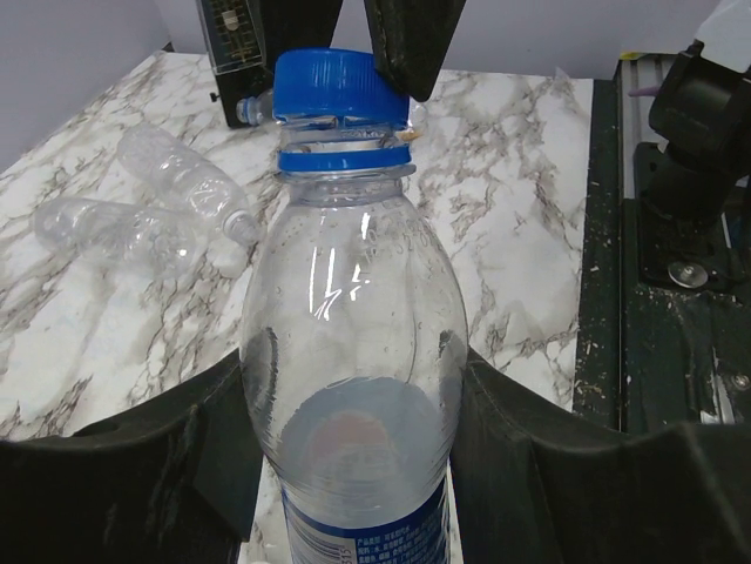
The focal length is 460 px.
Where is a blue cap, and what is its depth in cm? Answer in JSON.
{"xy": [337, 82], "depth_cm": 8.5}
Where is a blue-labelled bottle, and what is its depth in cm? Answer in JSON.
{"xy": [353, 355], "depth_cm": 9.6}
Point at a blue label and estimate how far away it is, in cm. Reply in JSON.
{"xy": [415, 539], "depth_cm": 11.4}
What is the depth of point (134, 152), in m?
0.481
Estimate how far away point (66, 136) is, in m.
0.631
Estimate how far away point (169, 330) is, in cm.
40.3
